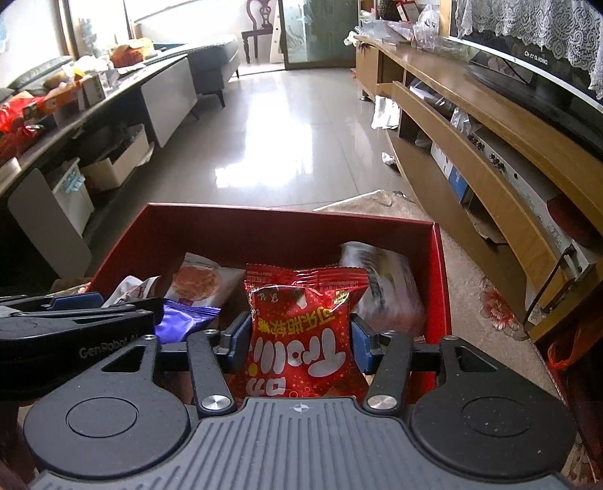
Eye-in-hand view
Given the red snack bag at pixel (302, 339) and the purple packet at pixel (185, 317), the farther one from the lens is the purple packet.
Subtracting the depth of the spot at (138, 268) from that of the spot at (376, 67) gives 69 cm.
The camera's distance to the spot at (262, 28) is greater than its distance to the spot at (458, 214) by 193 cm.
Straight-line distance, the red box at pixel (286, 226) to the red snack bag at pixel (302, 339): 13 cm.
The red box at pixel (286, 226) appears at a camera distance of 24 cm.
